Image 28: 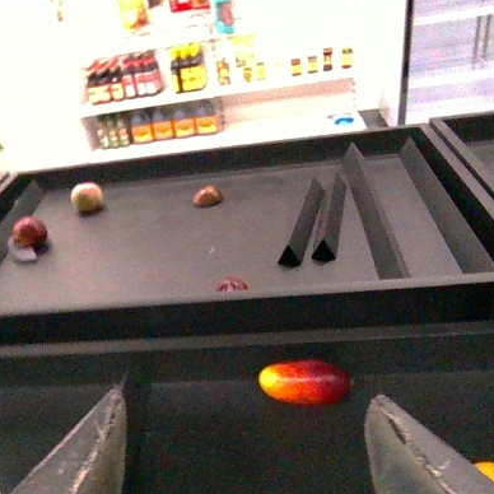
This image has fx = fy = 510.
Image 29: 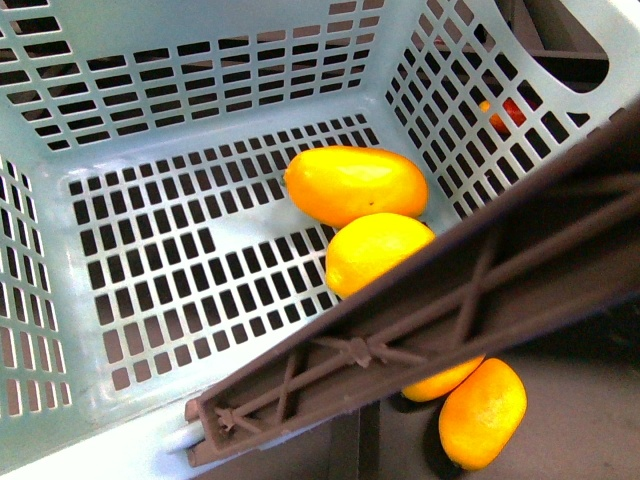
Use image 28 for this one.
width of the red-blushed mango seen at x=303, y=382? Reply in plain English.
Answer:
The true width of the red-blushed mango seen at x=303, y=382 is 6.2 centimetres.
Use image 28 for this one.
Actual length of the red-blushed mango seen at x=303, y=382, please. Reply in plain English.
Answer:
The overall length of the red-blushed mango seen at x=303, y=382 works out to 12.6 centimetres.
